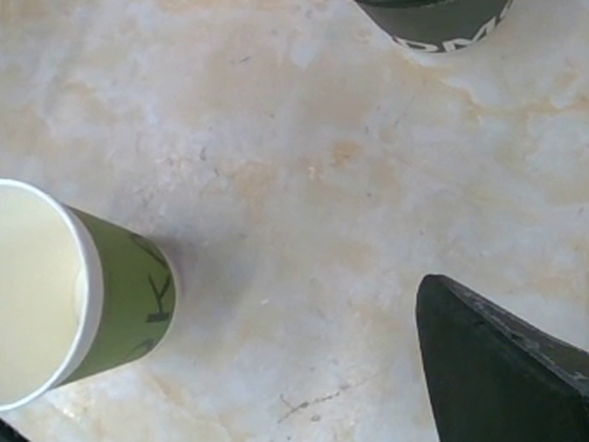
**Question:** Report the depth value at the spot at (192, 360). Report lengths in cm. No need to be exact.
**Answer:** Somewhere near 37 cm.

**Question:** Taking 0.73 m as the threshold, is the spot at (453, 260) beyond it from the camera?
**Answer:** No

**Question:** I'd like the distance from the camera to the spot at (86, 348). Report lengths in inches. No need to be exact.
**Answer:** 11 in.

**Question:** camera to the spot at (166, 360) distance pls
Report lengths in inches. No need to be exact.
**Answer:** The spot at (166, 360) sits about 15 in away.

